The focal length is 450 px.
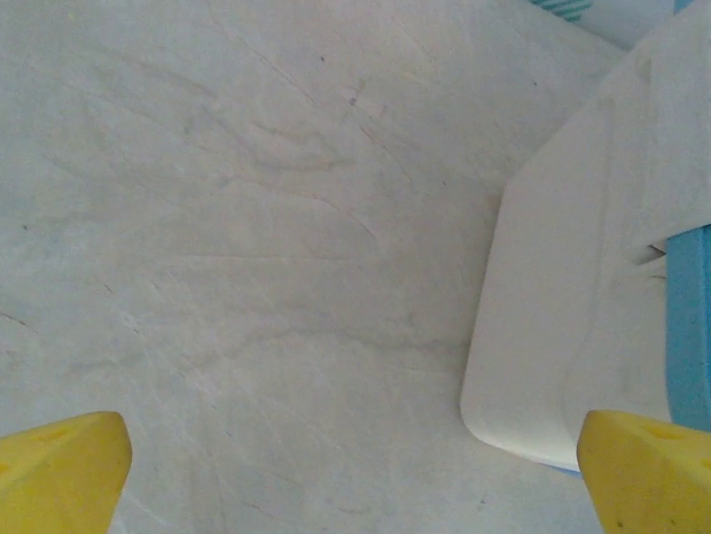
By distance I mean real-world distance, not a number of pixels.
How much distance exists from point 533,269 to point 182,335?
0.19 meters

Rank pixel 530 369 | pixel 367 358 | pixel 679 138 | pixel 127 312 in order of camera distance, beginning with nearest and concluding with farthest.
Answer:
pixel 679 138
pixel 530 369
pixel 127 312
pixel 367 358

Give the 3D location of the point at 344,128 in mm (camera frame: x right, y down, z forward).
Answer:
(-7, -94, 306)

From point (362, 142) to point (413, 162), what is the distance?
3.8 centimetres

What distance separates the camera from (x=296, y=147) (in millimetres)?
291

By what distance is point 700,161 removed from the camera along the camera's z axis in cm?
12.6

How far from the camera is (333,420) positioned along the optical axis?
0.24m

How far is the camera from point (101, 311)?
22.8cm

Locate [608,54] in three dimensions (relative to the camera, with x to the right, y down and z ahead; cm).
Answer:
(23.7, -19.9, 42.0)

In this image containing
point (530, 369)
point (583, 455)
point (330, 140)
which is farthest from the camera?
point (330, 140)

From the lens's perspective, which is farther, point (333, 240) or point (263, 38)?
point (263, 38)

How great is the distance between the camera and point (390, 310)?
27.5 cm

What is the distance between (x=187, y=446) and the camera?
0.22 m

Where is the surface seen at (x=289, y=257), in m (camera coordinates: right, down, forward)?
(-0.039, -0.006, 0.267)

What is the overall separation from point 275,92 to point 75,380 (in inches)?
8.20

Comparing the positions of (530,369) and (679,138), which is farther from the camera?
(530,369)

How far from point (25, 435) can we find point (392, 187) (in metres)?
0.25

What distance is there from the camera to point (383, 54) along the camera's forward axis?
337 mm

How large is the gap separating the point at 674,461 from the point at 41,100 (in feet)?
1.04

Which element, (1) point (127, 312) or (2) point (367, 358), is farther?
(2) point (367, 358)

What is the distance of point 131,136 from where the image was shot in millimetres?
261

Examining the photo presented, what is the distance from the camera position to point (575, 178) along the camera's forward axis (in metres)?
0.23

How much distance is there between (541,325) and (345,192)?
0.14 m
